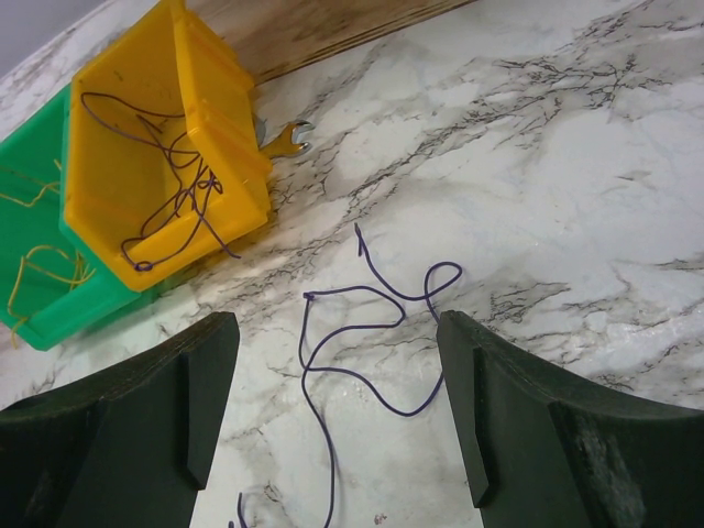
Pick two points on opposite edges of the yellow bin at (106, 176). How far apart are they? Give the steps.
Actual size ≈ 17.6 cm
Edge pixels: (74, 230), (251, 78)
Size in pixels = √((251 - 74)² + (230 - 78)²) = 233 px
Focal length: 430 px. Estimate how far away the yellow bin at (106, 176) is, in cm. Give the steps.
Distance from the camera = focal length · actual size / size in pixels = 430 · 17.6 / 233 = 32.5 cm
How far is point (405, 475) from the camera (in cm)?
22.5
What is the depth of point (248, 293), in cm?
30.9
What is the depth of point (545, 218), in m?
0.23
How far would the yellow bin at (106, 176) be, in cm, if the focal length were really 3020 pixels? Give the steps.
Distance from the camera = focal length · actual size / size in pixels = 3020 · 17.6 / 233 = 228.1 cm
